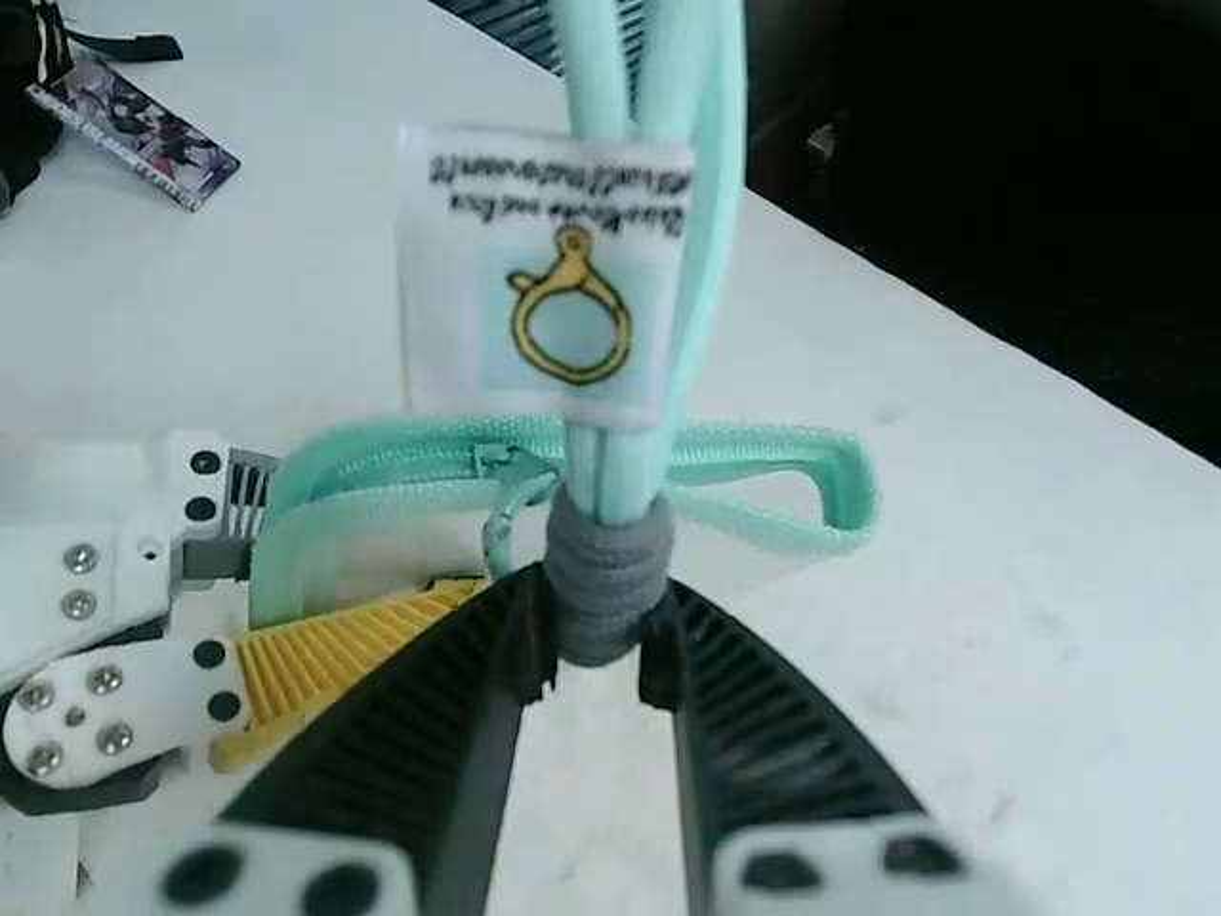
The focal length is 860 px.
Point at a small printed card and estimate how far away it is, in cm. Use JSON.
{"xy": [144, 124], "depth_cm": 46.4}
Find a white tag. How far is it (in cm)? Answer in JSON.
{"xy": [544, 277], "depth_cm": 9.3}
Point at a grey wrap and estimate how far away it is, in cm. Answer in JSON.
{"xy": [605, 563], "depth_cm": 12.1}
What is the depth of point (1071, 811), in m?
0.36
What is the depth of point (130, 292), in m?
0.43
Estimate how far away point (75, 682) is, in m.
0.17
